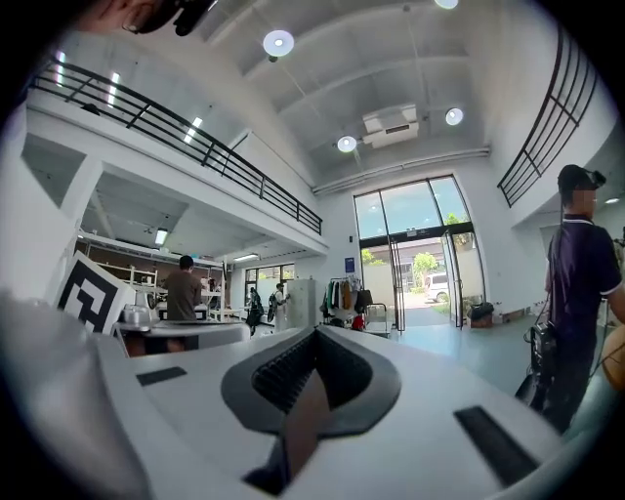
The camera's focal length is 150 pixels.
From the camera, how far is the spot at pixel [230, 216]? The depth is 1.95 meters.
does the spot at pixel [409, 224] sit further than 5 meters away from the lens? no
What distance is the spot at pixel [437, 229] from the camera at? It's about 3.26 meters away.
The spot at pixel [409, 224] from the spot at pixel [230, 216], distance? That's roughly 4.25 meters.
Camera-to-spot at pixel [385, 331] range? 2.73 meters.
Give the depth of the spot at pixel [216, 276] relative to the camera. It's roughly 4.60 meters from the lens.
